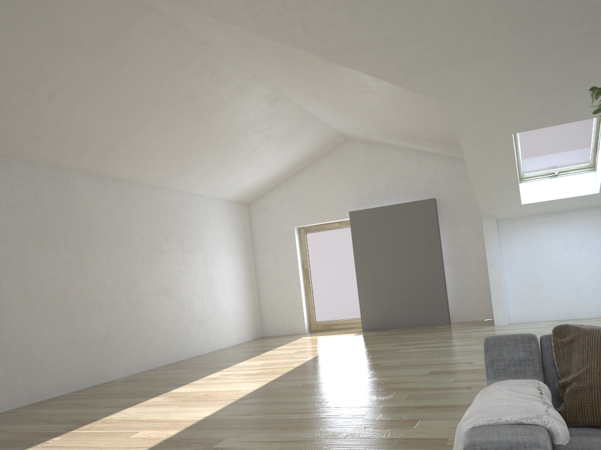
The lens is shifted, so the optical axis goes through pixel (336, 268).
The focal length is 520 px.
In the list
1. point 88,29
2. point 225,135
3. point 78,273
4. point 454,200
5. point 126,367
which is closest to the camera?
point 88,29

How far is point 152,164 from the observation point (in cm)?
749

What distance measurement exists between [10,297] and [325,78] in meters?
4.24

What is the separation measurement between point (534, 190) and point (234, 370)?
5.02 meters

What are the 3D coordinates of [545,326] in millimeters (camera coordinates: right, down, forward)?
(2998, 832, 7472)

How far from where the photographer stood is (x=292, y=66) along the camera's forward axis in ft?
18.8

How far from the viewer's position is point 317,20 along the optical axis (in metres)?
4.70

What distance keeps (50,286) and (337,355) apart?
3600 mm

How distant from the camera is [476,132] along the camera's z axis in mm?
6182

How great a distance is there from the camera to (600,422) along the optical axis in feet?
5.40

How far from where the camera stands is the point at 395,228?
30.9 ft

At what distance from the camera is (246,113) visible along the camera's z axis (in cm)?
739

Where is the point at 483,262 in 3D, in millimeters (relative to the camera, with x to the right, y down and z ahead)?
(2591, -105, 9196)

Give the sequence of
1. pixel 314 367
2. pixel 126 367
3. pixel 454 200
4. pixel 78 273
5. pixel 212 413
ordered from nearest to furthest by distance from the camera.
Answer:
pixel 212 413, pixel 314 367, pixel 78 273, pixel 126 367, pixel 454 200

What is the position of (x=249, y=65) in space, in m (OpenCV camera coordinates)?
(-1.03, -2.40, 6.17)

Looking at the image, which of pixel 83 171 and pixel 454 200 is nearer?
pixel 83 171

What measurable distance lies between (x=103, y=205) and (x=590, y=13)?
6114 millimetres

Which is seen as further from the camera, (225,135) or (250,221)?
(250,221)

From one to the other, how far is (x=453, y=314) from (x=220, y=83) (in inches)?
220

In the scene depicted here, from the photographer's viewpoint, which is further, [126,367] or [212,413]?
[126,367]

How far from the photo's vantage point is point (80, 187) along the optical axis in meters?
6.75

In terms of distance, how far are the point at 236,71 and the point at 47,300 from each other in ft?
11.6

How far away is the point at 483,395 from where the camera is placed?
5.48 feet
